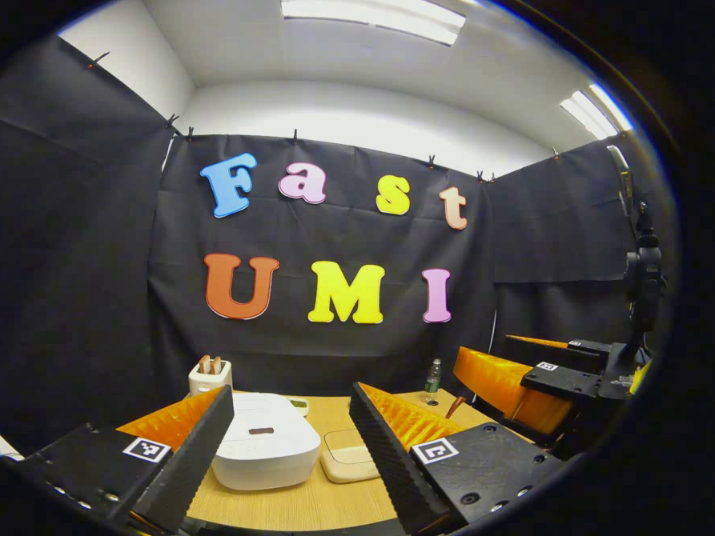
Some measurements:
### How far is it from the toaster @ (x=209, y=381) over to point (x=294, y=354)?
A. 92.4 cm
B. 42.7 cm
B

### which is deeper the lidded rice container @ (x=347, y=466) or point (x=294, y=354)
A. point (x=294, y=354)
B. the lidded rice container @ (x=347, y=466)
A

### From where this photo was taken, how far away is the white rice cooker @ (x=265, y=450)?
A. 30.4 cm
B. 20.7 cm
A

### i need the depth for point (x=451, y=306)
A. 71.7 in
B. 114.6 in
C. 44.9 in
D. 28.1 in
C

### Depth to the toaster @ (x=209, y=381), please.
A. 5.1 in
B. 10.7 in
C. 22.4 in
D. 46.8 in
C

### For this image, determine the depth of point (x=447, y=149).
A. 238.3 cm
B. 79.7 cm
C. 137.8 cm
C

